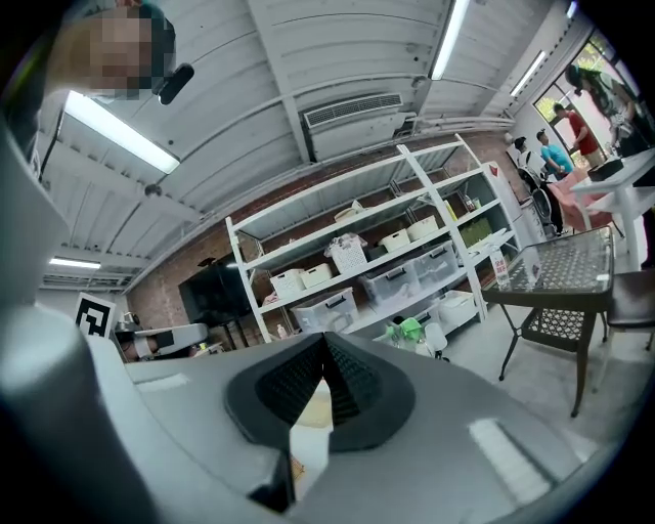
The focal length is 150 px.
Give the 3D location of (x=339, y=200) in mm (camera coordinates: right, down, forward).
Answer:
(184, -723, 1838)

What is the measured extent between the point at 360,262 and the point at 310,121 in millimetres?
1595

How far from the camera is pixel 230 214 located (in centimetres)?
219.8

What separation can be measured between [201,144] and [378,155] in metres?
2.387

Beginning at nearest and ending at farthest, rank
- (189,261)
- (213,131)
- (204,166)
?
(213,131)
(204,166)
(189,261)

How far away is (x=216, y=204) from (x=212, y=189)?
383 mm

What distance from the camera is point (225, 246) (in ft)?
7.032

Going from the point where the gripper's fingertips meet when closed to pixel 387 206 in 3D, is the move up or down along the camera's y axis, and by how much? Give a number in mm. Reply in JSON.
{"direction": "up", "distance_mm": 518}

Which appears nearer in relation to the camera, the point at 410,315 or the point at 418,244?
the point at 418,244

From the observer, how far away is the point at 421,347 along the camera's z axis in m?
0.884

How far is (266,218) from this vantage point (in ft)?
4.967

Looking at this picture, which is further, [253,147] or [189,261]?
[189,261]

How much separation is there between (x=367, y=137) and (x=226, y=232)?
250.8 centimetres

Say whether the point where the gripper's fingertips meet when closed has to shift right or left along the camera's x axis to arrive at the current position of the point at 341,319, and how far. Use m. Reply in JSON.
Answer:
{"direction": "right", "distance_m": 0.142}

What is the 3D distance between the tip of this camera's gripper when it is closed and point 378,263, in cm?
121.9

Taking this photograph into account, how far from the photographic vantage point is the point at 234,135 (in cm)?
137.1

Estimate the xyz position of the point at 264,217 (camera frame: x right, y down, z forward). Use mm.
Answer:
(-599, -414, 1475)

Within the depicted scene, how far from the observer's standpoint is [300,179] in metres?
2.137

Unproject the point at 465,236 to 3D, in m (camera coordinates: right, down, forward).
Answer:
(1.610, -0.249, 1.409)

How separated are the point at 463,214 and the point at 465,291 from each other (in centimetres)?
108.3

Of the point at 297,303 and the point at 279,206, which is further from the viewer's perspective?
the point at 297,303

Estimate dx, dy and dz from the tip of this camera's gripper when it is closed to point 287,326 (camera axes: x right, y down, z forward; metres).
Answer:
(-0.458, 0.801, 1.715)

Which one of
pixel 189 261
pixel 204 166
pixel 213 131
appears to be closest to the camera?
pixel 213 131

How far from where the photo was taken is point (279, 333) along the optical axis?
4.209ft

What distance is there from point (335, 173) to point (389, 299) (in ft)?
6.042

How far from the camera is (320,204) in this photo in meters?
1.750

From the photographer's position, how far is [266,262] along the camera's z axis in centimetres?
141.7
